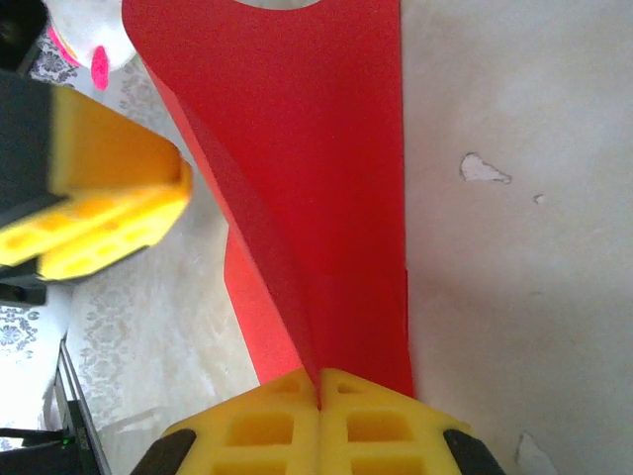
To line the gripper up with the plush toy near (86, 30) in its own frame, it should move 19.4cm left and 9.2cm up.
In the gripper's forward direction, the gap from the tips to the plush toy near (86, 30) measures 30.4cm.
